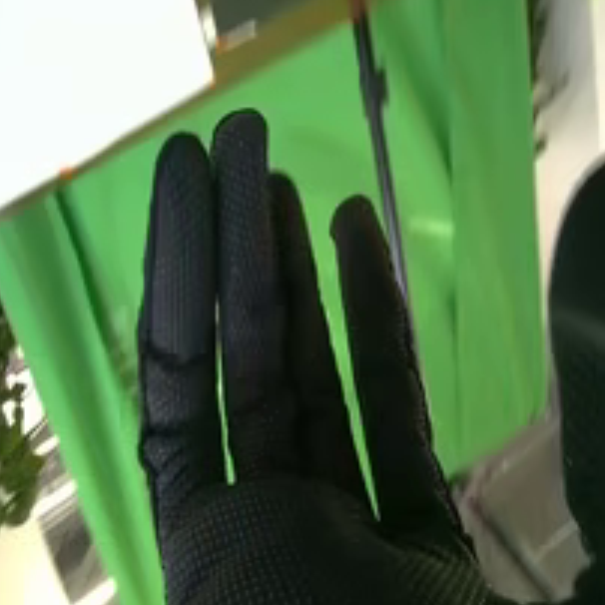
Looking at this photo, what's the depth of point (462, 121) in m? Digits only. 1.23
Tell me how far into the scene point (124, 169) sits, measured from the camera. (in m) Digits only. 1.20
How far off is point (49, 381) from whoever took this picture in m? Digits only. 1.20
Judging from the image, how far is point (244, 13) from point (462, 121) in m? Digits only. 1.17
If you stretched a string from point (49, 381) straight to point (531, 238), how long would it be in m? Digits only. 1.84
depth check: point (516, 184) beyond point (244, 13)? Yep.
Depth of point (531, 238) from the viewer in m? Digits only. 1.33
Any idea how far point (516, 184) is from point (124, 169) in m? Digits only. 1.47
